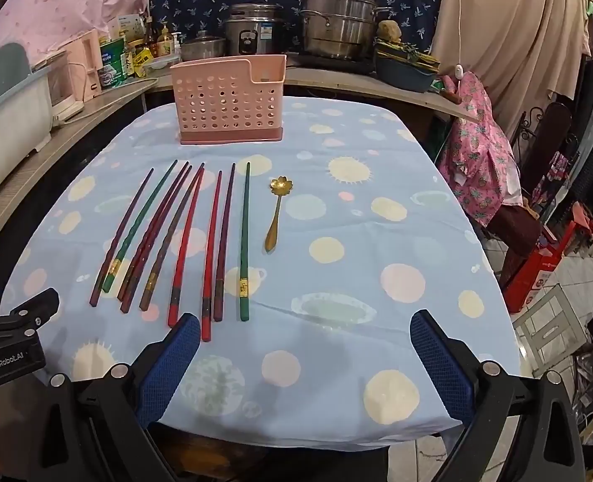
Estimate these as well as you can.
Q1. Camera-to-rice cooker at (x=253, y=29) range?
A1. approx. 28.8 inches

Q2. Camera-to-surface at (x=183, y=166) range?
A2. approx. 14.3 inches

Q3. Which is the closer of the two, the surface at (x=377, y=418) or the surface at (x=106, y=330)?
A3. the surface at (x=377, y=418)

Q4. Can you tell me whether the surface at (x=451, y=274) or the surface at (x=118, y=407) is closer to the camera?
A4. the surface at (x=118, y=407)

Q5. Range to the surface at (x=304, y=207)?
A5. approx. 12.1 inches

